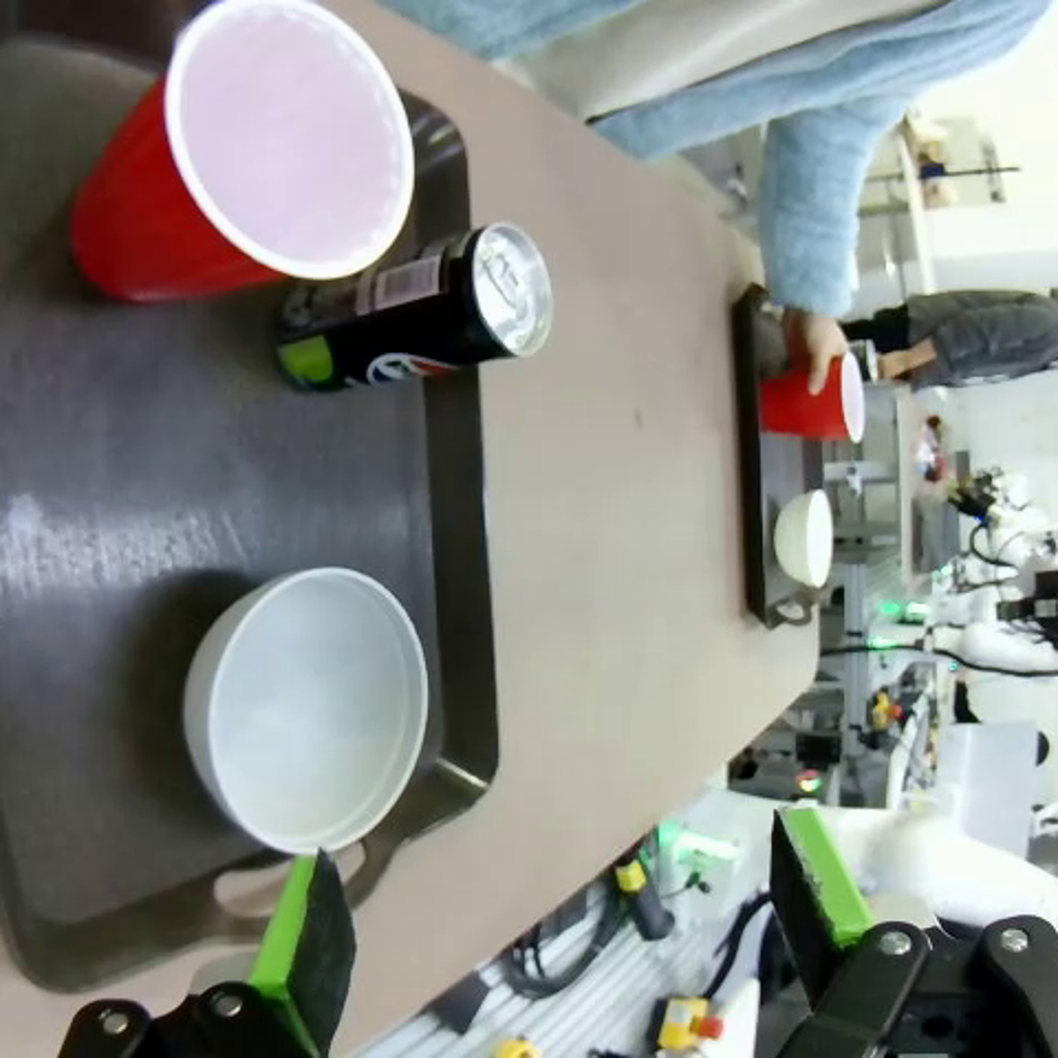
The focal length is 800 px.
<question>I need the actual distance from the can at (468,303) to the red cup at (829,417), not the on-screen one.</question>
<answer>709 mm</answer>
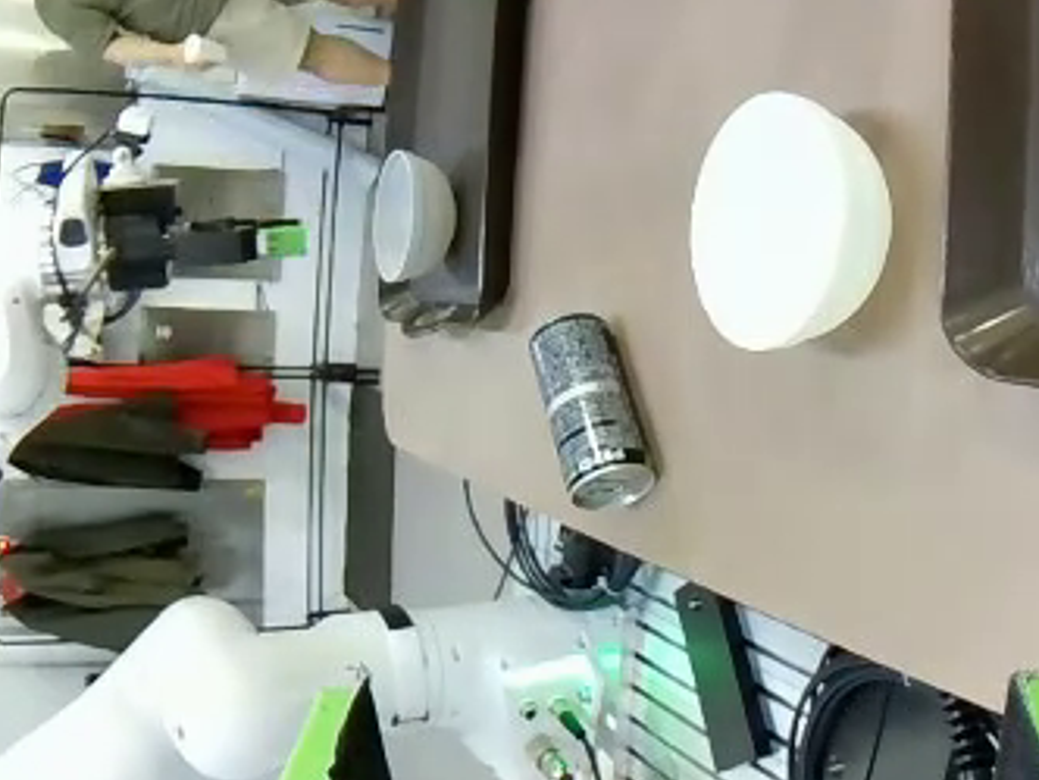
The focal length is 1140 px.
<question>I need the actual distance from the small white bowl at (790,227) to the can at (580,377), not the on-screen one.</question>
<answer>230 mm</answer>
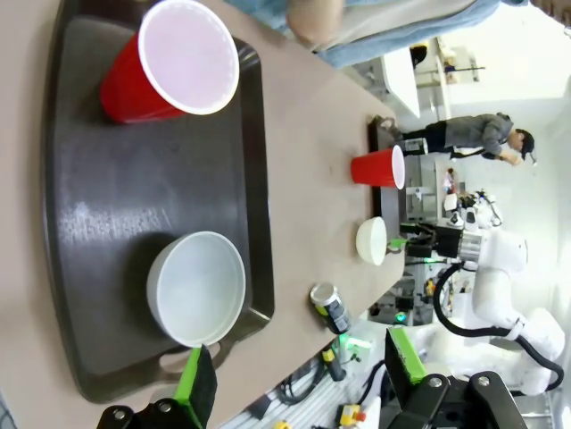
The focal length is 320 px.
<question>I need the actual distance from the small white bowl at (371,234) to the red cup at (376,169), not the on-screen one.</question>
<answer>145 mm</answer>
